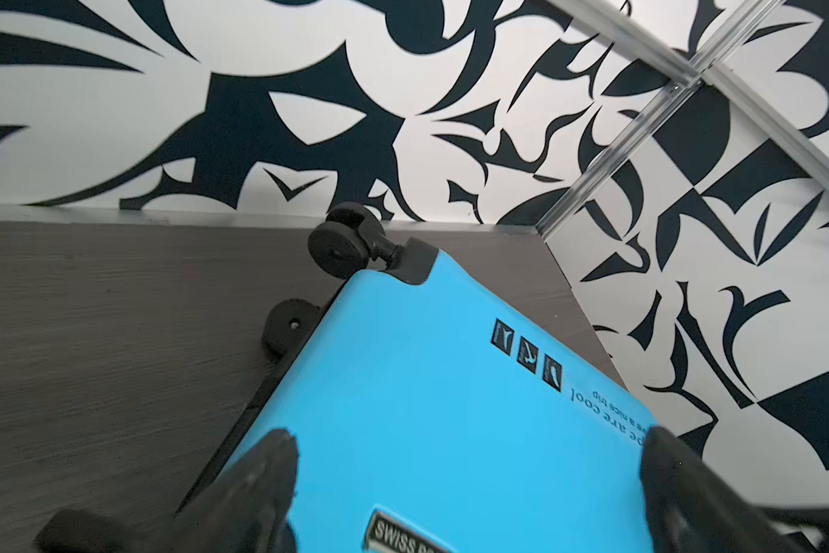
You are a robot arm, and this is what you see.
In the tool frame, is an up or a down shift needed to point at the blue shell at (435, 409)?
down
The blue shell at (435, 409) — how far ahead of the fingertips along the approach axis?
13.4 centimetres
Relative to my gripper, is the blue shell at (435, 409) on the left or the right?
left
